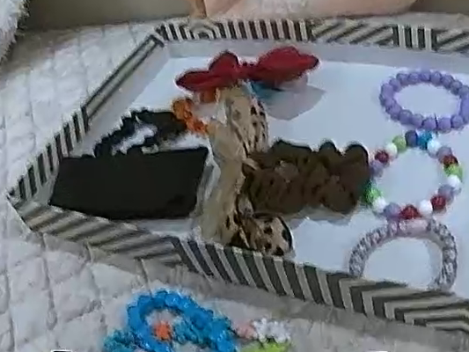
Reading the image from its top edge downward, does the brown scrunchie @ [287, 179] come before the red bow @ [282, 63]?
No

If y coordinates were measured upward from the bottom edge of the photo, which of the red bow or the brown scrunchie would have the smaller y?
The brown scrunchie

